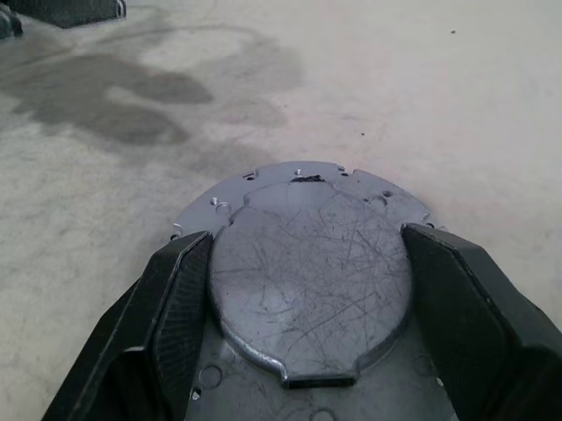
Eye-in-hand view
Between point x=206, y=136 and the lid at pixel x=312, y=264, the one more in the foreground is the lid at pixel x=312, y=264.
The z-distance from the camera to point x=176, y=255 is 3 in.
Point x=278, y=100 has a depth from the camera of 9 in.
